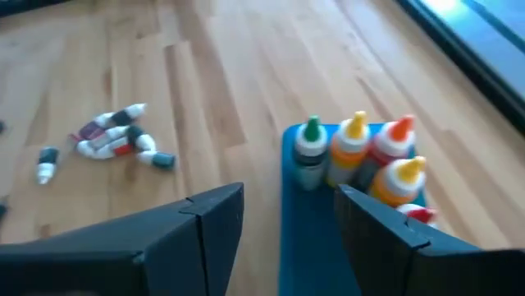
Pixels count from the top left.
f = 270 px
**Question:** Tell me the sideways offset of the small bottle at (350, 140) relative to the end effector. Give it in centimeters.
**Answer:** right 6

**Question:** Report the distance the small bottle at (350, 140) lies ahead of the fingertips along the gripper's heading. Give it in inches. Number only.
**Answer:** 5

